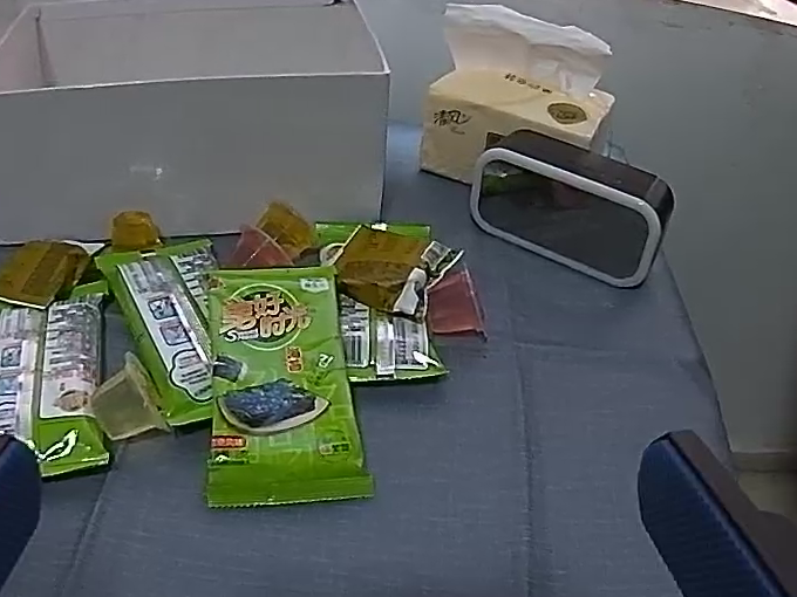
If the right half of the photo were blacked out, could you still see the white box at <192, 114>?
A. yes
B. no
A
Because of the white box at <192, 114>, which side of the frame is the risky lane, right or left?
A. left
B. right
A
